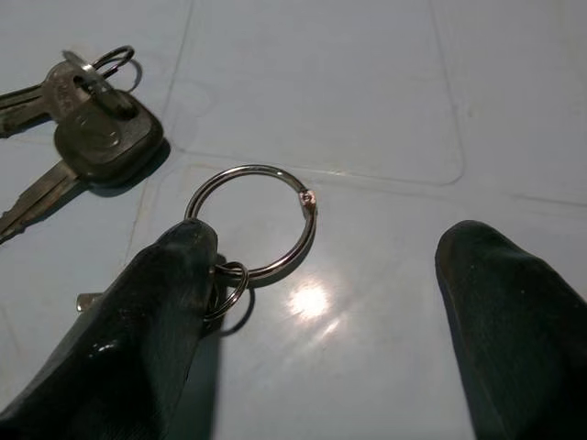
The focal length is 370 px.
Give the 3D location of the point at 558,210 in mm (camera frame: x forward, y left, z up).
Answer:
(116, -83, 2)

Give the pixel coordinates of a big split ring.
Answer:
(252, 221)

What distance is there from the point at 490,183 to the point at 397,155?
0.031m

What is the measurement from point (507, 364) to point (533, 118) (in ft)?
0.328

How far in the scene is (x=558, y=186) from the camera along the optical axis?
0.392 ft

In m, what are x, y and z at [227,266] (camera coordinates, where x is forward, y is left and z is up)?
(0.112, 0.020, -0.015)

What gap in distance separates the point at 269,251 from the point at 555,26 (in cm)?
15.4

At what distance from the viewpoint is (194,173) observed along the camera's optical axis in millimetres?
129

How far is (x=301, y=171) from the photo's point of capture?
0.127 m

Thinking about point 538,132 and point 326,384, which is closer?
point 326,384

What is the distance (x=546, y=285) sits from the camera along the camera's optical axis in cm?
6.8

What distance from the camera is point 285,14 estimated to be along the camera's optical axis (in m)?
0.167

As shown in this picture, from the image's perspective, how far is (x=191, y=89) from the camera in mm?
148

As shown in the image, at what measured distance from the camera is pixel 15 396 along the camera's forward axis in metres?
0.099

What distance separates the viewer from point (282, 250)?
11.3 cm

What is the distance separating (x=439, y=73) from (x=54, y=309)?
6.19 inches

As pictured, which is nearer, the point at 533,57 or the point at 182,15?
the point at 533,57

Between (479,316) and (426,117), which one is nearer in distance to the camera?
(479,316)
